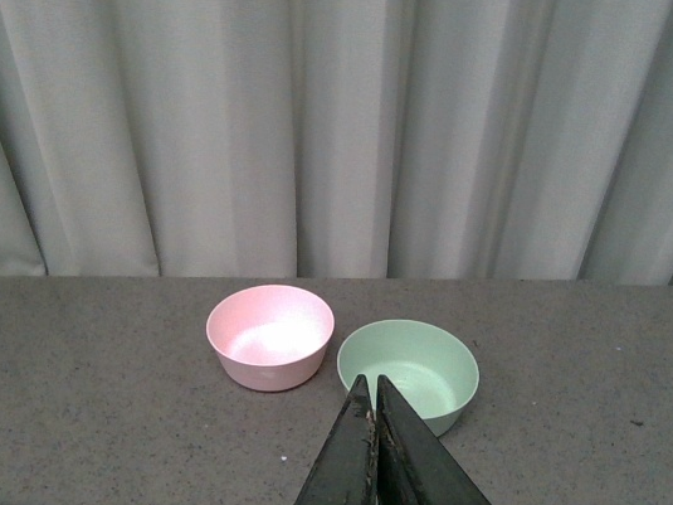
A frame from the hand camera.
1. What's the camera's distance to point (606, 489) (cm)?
Estimated at 37.8 centimetres.
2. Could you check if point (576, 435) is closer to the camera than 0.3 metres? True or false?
False.
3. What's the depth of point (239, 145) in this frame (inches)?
Looks like 20.9 inches.
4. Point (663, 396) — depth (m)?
That's 0.468 metres.
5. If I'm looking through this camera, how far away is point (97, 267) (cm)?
About 61.1 centimetres from the camera.
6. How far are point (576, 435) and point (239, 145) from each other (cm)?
That's roughly 42.0 centimetres.
